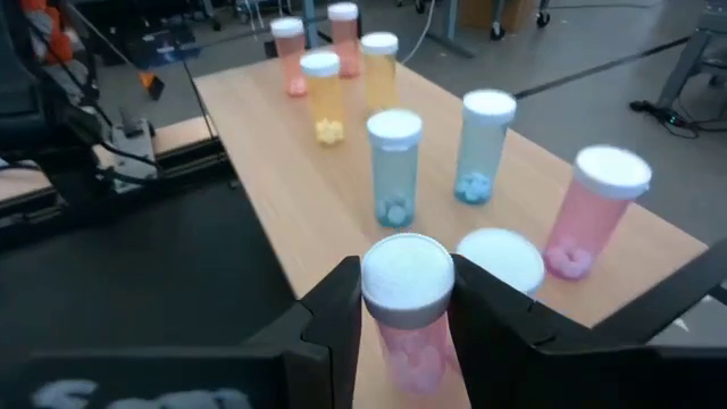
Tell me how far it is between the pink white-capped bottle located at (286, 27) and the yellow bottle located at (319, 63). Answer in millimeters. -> 87 millimeters
